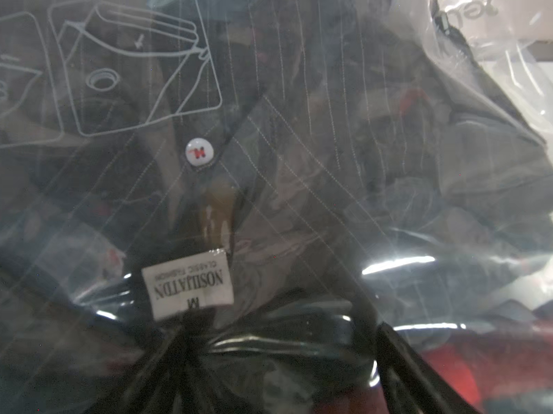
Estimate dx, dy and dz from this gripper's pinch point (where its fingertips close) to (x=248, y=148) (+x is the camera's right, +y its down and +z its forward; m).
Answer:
(-0.012, -0.073, 0.005)

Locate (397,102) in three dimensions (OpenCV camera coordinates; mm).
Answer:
(60, -49, 115)

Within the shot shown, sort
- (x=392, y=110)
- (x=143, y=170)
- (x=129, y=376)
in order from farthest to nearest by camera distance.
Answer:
(x=392, y=110) > (x=143, y=170) > (x=129, y=376)

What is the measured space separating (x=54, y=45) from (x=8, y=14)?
0.82 inches

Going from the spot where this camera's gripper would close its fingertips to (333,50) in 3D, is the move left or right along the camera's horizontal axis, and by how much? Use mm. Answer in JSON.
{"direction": "right", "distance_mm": 28}

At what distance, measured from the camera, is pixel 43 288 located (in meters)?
0.086

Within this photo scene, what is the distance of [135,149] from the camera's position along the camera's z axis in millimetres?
93

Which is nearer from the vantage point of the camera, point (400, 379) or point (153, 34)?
point (400, 379)

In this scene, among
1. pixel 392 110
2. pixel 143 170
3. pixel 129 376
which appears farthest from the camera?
pixel 392 110

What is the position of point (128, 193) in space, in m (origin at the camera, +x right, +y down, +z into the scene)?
(-0.058, -0.005, 0.091)

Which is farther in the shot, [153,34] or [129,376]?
[153,34]

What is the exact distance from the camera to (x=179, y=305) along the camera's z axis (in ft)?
0.311

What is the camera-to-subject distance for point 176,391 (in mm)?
90

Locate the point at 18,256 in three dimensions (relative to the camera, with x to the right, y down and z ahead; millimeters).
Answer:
(-92, 17, 83)

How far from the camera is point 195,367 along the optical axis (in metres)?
0.090

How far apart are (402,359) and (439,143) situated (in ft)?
0.301

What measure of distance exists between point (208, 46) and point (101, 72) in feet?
0.153

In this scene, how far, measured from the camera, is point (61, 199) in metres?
0.085

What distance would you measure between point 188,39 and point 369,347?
0.498ft

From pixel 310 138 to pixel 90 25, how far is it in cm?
10.7

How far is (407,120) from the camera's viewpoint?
11.3 cm

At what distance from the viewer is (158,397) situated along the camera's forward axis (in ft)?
0.257

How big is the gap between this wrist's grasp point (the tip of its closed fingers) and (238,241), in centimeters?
3.9

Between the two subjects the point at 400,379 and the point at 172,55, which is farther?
the point at 172,55

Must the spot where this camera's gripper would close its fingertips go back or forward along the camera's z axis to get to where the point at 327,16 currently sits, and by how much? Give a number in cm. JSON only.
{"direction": "forward", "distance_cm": 2.3}

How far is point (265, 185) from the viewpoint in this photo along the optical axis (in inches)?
4.04

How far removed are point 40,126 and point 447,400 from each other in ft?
0.512
